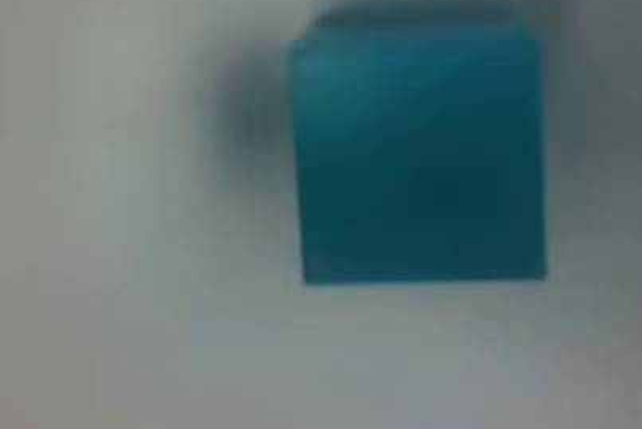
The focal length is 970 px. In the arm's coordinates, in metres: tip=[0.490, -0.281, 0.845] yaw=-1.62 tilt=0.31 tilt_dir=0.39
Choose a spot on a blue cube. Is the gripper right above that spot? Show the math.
Blue cube: pixel (418, 117)
Spot straight below the gripper: (349, 266)
Offset right in the image ≈ 0.011 m
Offset up in the image ≈ 0.026 m
Image right, in the arm's axes = (cos(yaw), sin(yaw)) = (cos(-1.62), sin(-1.62)) = (-0.049, -0.999)
Image up, in the arm's axes = (-sin(yaw), cos(yaw)) = (0.999, -0.049)
Move = offset right × image right + offset up × image up = 0.011 × (-0.049, -0.999) + 0.026 × (0.999, -0.049) = (0.025, -0.012) m
New position = tip + move = (0.490, -0.281) + (0.025, -0.012) = (0.515, -0.293) m
Length of the move = √(0.025² + (-0.012)²) = 0.028 m
Lined up (within 0.02 m)? 0.028 ≥ 0.02, so no
